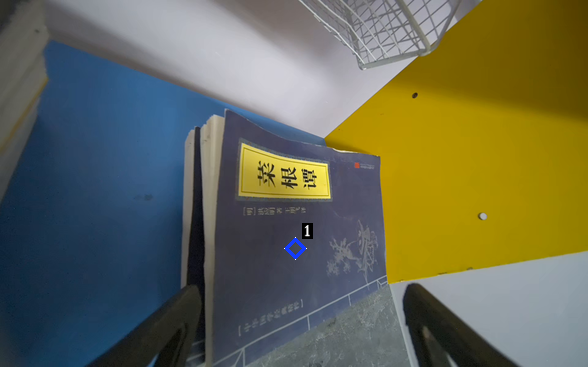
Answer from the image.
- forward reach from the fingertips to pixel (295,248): 5.4 cm.
